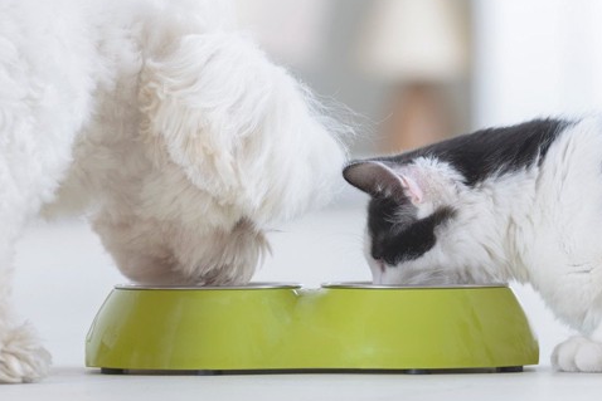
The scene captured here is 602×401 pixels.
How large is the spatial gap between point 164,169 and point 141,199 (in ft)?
0.34

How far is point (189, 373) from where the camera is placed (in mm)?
3717

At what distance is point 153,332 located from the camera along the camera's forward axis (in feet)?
12.3

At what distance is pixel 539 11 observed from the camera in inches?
495

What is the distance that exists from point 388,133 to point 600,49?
5.37 ft

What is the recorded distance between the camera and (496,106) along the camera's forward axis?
41.8ft

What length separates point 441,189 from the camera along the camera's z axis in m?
4.27

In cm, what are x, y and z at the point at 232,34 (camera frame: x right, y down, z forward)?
(-11, -27, 390)

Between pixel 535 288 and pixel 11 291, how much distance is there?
3.37 feet

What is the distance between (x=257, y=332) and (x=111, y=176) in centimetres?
37

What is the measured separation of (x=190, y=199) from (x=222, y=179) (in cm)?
12

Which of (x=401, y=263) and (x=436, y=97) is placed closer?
(x=401, y=263)

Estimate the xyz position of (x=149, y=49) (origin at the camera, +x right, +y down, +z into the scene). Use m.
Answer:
(-0.24, -0.24, 3.83)

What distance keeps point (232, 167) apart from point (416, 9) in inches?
379

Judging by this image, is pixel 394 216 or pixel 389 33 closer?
pixel 394 216

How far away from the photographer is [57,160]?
3462 millimetres

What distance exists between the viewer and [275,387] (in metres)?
3.32

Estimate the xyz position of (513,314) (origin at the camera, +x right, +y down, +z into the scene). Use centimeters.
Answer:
(33, 18, 379)

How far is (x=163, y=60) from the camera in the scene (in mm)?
3802

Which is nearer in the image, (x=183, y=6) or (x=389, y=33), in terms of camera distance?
(x=183, y=6)

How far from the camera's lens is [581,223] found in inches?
154
